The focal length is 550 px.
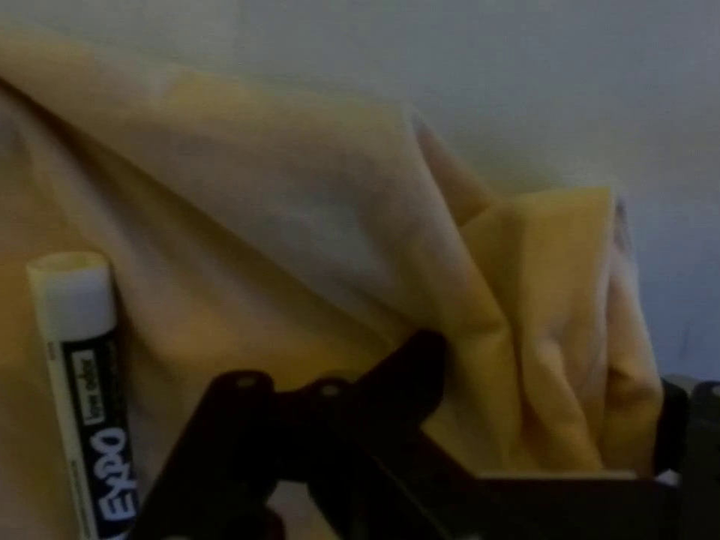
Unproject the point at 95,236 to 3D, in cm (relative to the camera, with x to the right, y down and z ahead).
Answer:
(-6.9, -0.9, 14.7)

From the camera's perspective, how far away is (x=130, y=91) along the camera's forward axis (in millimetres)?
132

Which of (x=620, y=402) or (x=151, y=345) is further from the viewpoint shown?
(x=151, y=345)

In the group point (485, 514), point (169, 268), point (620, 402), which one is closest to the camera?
point (485, 514)

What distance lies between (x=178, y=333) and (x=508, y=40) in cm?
11.4

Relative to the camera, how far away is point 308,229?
5.40 inches

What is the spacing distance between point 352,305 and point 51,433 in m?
0.10

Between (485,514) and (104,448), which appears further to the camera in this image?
(104,448)

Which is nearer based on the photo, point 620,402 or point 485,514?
point 485,514

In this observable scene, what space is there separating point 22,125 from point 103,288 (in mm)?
45

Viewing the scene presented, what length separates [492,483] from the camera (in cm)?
8.5

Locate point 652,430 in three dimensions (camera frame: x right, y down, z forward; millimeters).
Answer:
(52, 29, 96)

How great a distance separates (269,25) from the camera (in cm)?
13.8

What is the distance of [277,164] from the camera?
13.2cm

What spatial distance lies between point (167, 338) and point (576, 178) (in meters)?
0.12

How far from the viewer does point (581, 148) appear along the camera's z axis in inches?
5.47

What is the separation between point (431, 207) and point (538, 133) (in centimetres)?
3.6

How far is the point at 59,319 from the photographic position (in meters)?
0.14

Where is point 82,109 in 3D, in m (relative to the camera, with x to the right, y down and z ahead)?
(-0.065, -0.038, 0.133)

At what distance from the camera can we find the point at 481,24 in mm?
133

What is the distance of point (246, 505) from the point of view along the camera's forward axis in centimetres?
8.7

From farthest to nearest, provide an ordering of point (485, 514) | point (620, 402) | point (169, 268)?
point (169, 268)
point (620, 402)
point (485, 514)

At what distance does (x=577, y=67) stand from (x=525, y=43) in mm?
14
